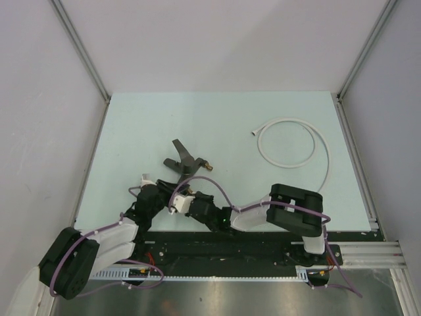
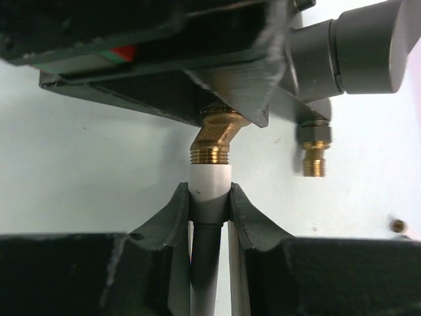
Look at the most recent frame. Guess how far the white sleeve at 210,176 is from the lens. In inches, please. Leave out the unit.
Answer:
4.7
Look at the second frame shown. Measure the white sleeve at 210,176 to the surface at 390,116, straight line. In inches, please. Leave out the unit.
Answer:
18.0
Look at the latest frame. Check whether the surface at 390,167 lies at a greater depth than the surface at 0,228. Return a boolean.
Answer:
True
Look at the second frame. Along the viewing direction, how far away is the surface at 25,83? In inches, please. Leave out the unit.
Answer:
4.6
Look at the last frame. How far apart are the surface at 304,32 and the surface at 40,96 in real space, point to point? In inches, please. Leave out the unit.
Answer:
6.1
